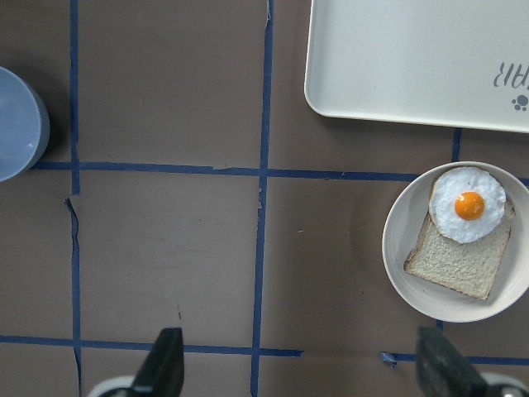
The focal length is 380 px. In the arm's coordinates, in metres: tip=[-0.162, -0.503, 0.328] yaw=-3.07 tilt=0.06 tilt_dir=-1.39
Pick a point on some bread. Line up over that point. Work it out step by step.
Bread: at (464, 268)
Spot straight below the gripper: (280, 229)
Gap right in the image ~ 0.227 m
Gap up in the image ~ -0.050 m
Image right, in the arm's axes = (cos(yaw), sin(yaw)) = (cos(-3.07), sin(-3.07)) = (-0.997, -0.072)
Image up, in the arm's axes = (-sin(yaw), cos(yaw)) = (0.072, -0.997)
Move = gap right * image right + gap up * image up = 0.227 * (-0.997, -0.072) + (-0.050) * (0.072, -0.997) = (-0.230, 0.034) m
Goal = tip + move = (-0.162, -0.503) + (-0.230, 0.034) = (-0.392, -0.469) m
Distance to move = sqrt((-0.230)**2 + 0.034**2) = 0.232 m
Lined up before the move (within 0.02 m)? 0.232 >= 0.02, so no
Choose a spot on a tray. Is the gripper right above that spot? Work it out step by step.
Tray: at (445, 62)
Spot straight below the gripper: (280, 229)
Gap right in the image ~ 0.207 m
Gap up in the image ~ 0.204 m
Image right, in the arm's axes = (cos(yaw), sin(yaw)) = (cos(-3.07), sin(-3.07)) = (-0.997, -0.072)
Image up, in the arm's axes = (-sin(yaw), cos(yaw)) = (0.072, -0.997)
Move = gap right * image right + gap up * image up = 0.207 * (-0.997, -0.072) + 0.204 * (0.072, -0.997) = (-0.192, -0.218) m
Goal = tip + move = (-0.162, -0.503) + (-0.192, -0.218) = (-0.354, -0.721) m
Distance to move = sqrt((-0.192)**2 + (-0.218)**2) = 0.290 m
Lined up (within 0.02 m)? 0.290 >= 0.02, so no
